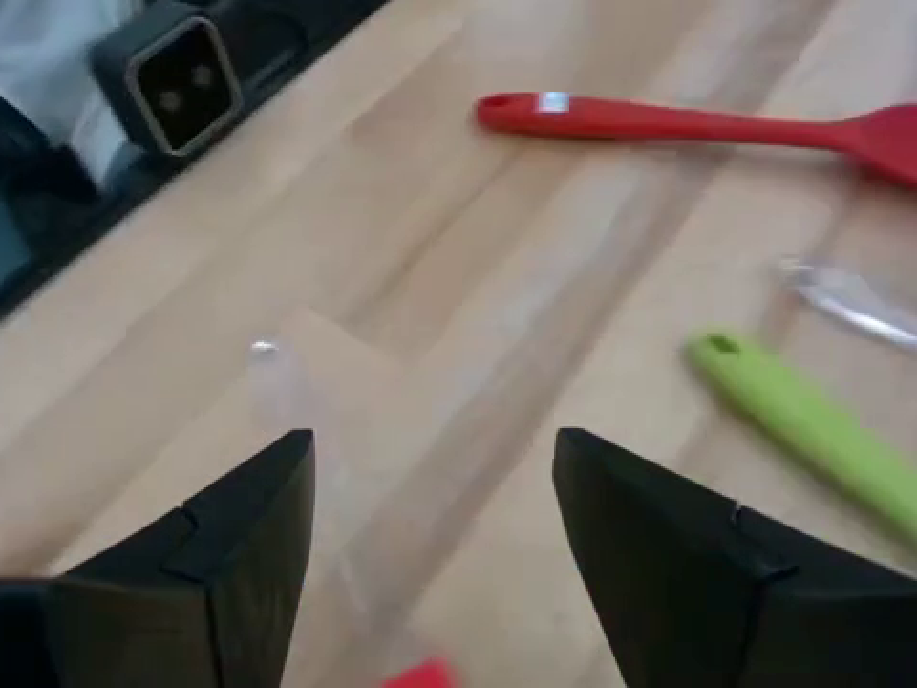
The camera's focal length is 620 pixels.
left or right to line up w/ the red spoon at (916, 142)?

right

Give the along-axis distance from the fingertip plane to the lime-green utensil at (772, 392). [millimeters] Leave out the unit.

71

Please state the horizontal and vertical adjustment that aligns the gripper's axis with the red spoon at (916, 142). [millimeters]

right: 185; up: 47

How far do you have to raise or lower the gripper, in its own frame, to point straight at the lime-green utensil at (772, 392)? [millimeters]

down: 22

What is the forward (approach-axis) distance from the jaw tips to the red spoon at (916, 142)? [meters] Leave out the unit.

0.137

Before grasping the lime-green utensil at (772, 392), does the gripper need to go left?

no

